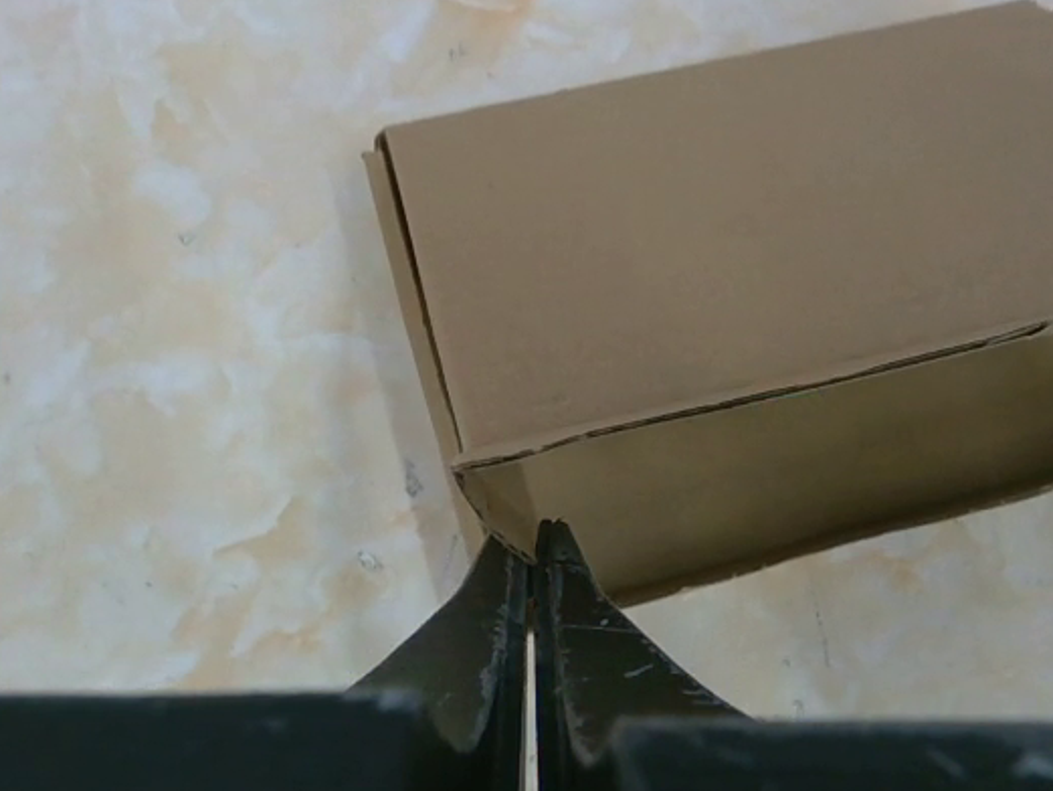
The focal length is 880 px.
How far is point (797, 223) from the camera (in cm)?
18.3
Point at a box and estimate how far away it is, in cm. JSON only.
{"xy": [801, 274], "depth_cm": 16.9}
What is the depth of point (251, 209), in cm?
25.9
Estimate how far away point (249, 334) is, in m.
0.251
